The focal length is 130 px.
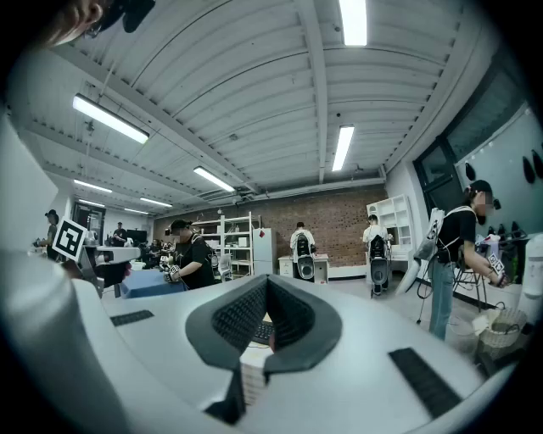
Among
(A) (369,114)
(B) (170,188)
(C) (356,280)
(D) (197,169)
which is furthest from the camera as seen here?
(B) (170,188)

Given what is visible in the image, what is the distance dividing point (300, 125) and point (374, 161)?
90.71 inches

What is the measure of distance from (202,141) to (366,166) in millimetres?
3884

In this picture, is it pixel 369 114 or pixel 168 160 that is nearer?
pixel 369 114

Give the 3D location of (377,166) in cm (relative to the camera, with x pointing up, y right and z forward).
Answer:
(125.0, 296.5, 277.0)

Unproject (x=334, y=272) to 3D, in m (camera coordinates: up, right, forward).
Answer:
(-1.645, 1.774, 3.073)

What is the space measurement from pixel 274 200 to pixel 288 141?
2158 millimetres

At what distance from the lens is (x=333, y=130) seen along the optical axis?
180.5 centimetres

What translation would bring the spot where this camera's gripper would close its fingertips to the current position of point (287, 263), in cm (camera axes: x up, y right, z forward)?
(-122.0, 44.8, 293.5)

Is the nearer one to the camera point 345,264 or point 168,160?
point 168,160

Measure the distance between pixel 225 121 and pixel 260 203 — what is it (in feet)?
9.299

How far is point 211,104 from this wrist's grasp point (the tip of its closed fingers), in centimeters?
204.4

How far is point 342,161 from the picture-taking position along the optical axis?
210.0cm

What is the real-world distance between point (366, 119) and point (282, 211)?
3.048 m

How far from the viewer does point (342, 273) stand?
299.2 centimetres

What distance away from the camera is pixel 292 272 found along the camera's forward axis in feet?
9.705

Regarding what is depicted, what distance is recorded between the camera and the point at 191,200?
4.713 metres

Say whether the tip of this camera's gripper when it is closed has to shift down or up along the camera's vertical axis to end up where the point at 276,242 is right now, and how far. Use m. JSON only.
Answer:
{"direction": "down", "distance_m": 0.815}

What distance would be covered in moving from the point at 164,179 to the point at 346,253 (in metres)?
5.412

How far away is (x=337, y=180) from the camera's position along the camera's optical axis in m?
3.533

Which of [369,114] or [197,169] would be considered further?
[197,169]

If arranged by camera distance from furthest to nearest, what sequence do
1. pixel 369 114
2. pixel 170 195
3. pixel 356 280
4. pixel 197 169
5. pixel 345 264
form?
pixel 170 195 → pixel 345 264 → pixel 356 280 → pixel 197 169 → pixel 369 114

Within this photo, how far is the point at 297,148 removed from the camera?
233.3cm

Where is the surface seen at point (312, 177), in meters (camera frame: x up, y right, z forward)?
(1.008, 1.252, 3.539)

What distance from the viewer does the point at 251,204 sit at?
170.37 inches

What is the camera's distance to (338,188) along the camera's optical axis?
3427 mm

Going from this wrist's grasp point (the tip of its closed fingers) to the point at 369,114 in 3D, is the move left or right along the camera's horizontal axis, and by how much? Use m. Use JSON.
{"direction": "right", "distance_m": 1.538}
